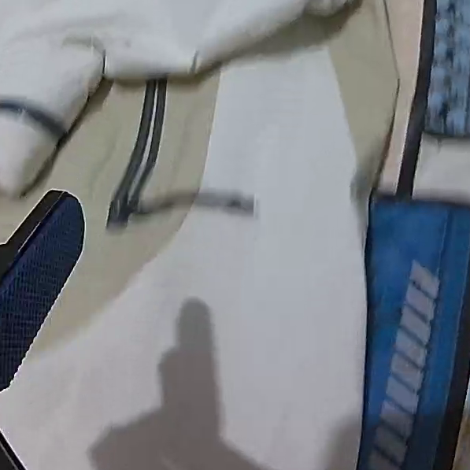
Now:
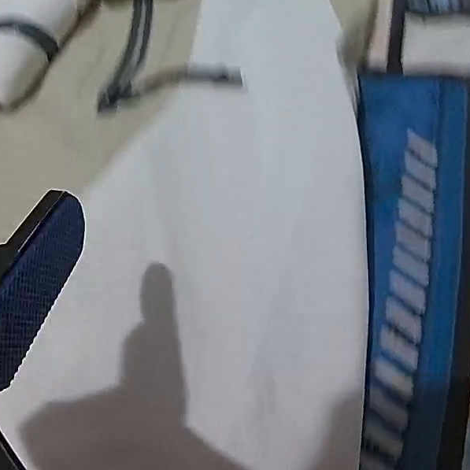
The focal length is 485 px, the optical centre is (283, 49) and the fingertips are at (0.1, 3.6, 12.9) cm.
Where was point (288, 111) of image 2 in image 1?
[299, 246]
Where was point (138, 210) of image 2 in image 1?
[147, 336]
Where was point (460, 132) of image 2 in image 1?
[462, 264]
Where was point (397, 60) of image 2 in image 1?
[408, 183]
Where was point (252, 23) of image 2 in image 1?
[266, 138]
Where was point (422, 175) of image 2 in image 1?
[422, 306]
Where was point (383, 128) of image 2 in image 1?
[389, 258]
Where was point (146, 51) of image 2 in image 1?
[157, 153]
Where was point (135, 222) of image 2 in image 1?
[143, 346]
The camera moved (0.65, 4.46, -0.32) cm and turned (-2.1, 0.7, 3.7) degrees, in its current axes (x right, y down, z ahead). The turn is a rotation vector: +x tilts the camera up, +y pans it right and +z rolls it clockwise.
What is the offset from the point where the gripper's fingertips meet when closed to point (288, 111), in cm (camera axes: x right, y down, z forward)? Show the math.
Match in image 1: (299, 246)
Lens distortion: too large to triangulate
Depth ≈ 17.9 cm
Right of the camera = (x - centre x) · depth / focal length = (288 - 283) · 17.9 / 485 = 0.2 cm
Down from the camera = (y - centre y) · depth / focal length = (111 - 49) · 17.9 / 485 = 2.3 cm
Offset = (right, down, depth) - fingertips = (0.2, 2.3, 17.9) - (0.1, 3.6, 12.9) = (0.1, -1.3, 5.0) cm
Between the fingers? no
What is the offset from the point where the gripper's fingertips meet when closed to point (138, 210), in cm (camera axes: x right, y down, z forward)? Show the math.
Match in image 1: (147, 336)
Lens distortion: too large to triangulate
Depth ≈ 15.5 cm
Right of the camera ≈ -5.0 cm
Down from the camera ≈ 5.5 cm
Offset = (right, down, depth) - fingertips = (-5.0, 5.5, 15.5) - (0.1, 3.6, 12.9) = (-5.1, 1.9, 2.6) cm
Between the fingers? no
